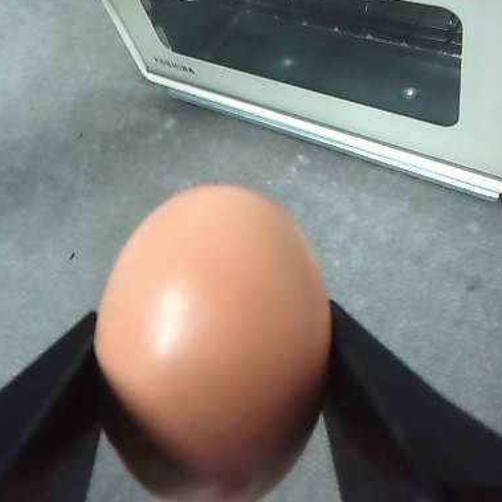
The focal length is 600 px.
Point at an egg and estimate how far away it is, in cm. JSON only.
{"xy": [215, 322], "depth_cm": 8.9}
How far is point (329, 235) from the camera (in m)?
0.403
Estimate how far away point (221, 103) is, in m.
0.476
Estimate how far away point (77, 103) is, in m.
0.554
